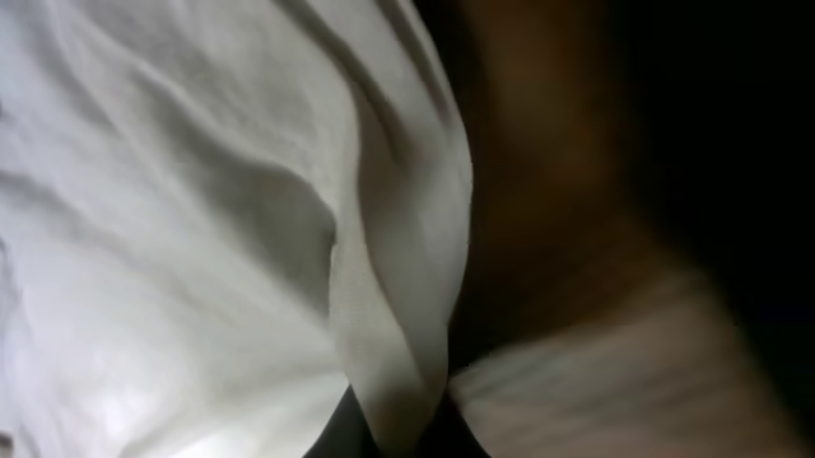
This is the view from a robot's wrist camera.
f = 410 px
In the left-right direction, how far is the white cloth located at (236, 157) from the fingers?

About 3.9cm left, I think.

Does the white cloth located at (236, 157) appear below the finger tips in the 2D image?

No.

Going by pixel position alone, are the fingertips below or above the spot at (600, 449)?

In the image, the fingertips are above the spot at (600, 449).

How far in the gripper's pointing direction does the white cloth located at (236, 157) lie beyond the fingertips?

Still 2.1cm.

